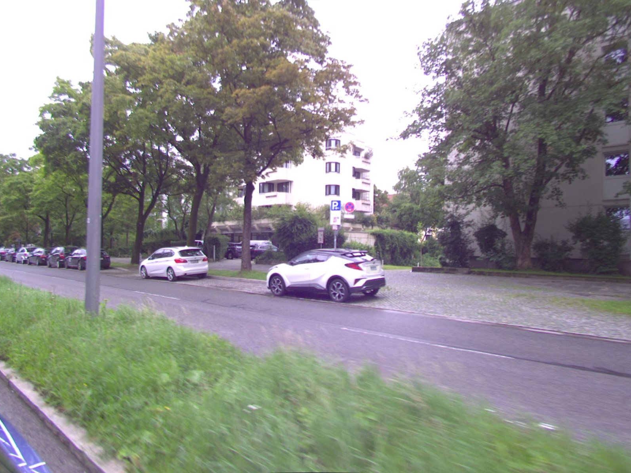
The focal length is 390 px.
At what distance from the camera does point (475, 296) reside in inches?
473

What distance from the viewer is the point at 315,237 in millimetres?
26815

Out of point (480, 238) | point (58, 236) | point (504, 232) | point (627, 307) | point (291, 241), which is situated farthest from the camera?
point (58, 236)

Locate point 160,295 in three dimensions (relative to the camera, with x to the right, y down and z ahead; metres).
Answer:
(-5.00, 1.83, 12.71)

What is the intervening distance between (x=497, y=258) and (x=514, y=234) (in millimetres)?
4002

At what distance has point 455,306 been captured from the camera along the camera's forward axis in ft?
34.6

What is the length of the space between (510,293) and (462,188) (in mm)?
8229

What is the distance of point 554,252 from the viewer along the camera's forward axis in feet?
61.0

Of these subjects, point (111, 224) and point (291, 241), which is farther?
point (111, 224)

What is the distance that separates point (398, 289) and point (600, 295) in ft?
19.5

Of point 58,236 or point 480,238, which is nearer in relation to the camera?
point 480,238

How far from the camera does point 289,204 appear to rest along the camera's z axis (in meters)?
46.3

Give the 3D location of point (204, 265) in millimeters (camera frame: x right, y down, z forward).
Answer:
(-5314, 1361, 18759)

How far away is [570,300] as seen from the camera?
10610 millimetres

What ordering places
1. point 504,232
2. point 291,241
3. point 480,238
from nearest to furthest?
point 504,232
point 480,238
point 291,241

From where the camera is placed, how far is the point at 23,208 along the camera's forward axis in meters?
43.2

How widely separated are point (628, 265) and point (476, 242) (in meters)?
7.41

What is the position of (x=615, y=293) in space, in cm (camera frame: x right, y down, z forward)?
(926, 169, 1210)

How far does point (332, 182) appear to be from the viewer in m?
49.4

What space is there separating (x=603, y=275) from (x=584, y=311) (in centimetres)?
873

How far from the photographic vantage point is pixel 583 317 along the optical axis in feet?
29.1

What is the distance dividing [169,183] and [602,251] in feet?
87.7
